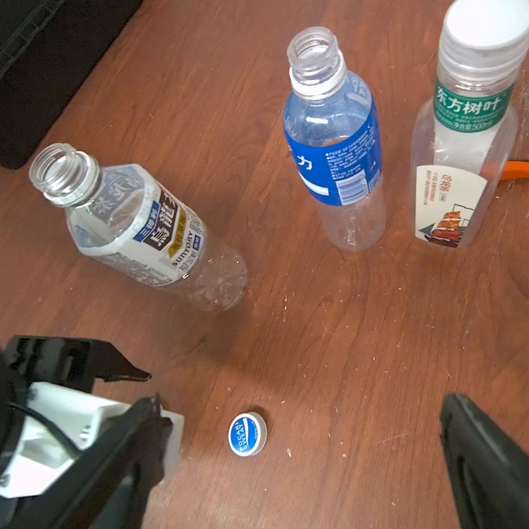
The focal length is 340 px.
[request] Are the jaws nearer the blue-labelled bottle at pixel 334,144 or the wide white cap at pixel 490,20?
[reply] The blue-labelled bottle
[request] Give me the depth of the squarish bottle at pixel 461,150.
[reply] 20.5 centimeters
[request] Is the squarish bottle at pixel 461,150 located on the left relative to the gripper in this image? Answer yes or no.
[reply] No
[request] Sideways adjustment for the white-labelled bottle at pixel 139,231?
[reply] Left 10.3 centimeters
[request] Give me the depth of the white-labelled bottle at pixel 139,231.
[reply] 21.3 centimeters
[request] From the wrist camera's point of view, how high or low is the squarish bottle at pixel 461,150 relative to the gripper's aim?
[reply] Up 3.3 centimeters
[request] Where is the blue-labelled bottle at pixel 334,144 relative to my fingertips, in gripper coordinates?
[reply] Right 1.7 centimeters, up 3.6 centimeters, forward 13.7 centimeters
